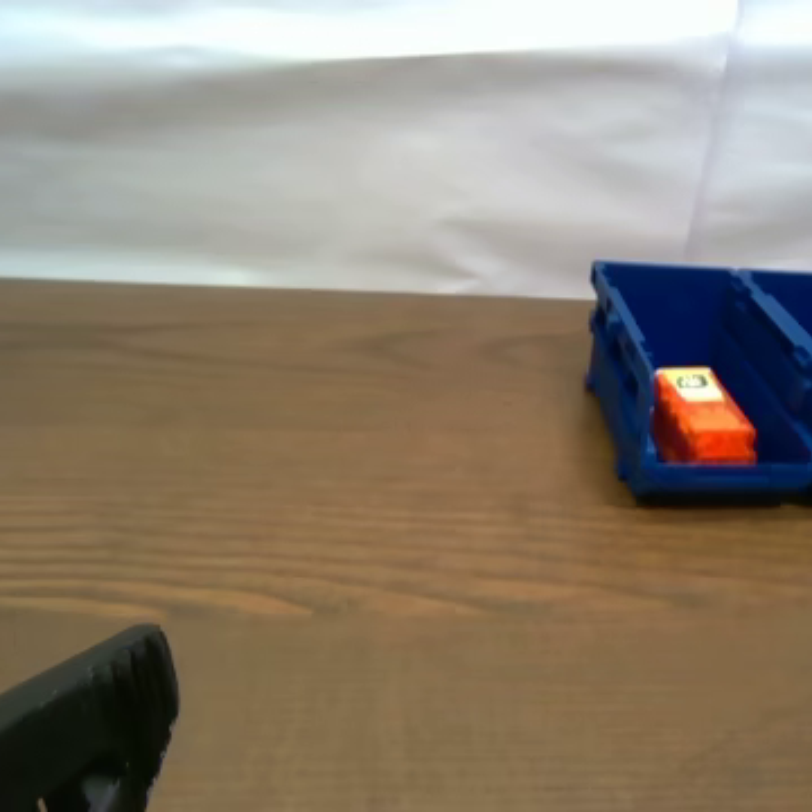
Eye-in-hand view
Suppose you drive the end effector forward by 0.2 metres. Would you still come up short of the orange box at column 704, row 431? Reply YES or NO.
YES
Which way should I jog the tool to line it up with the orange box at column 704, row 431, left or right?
right
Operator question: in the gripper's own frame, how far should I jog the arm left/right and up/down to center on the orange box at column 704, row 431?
0.084 metres to the right; 0.110 metres down
